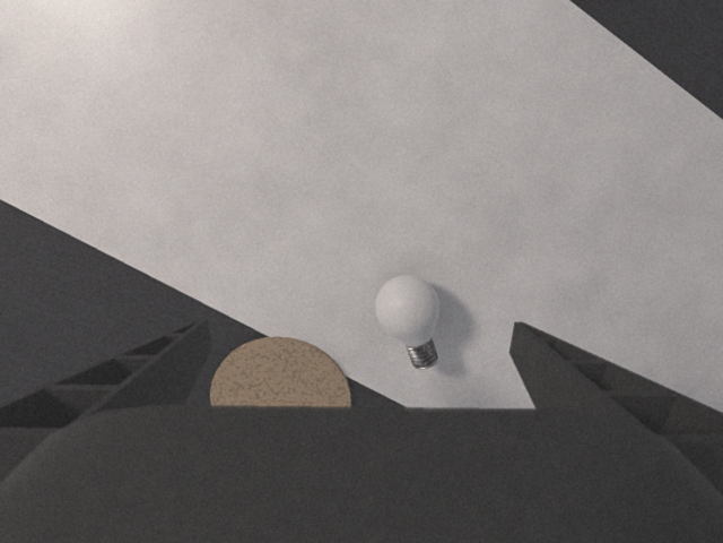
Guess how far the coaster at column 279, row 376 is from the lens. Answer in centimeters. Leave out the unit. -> 25.2
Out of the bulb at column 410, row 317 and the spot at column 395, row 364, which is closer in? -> bulb at column 410, row 317
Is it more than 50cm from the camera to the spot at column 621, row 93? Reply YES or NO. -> NO
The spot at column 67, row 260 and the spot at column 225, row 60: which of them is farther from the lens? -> spot at column 67, row 260
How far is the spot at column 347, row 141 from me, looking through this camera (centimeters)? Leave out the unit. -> 21.1
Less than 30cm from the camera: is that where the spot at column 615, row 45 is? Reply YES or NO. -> YES
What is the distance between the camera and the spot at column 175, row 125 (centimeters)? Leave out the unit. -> 20.8
